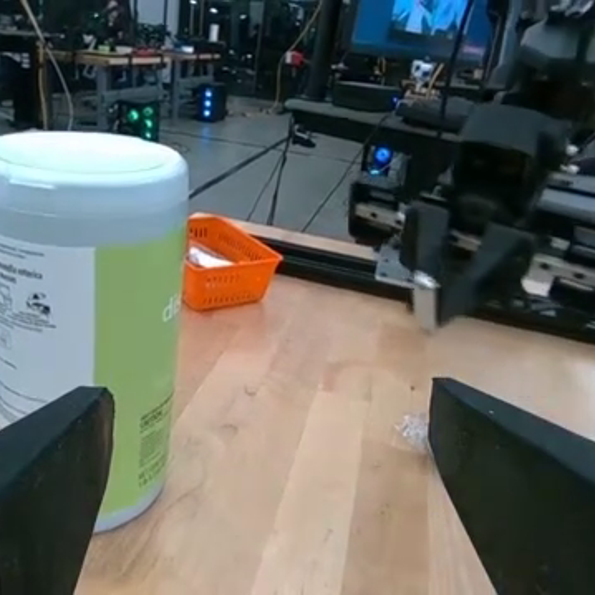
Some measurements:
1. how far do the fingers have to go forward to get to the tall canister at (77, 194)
13.0 centimeters
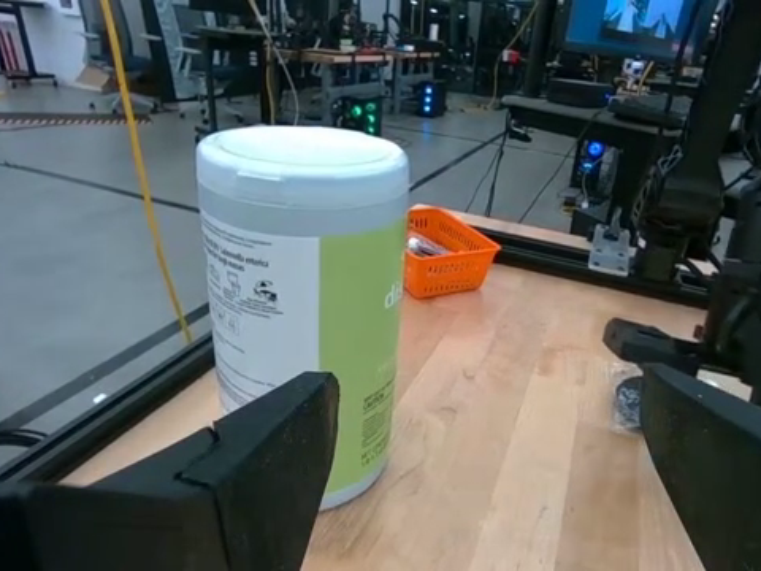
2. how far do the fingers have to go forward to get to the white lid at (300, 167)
13.6 centimeters
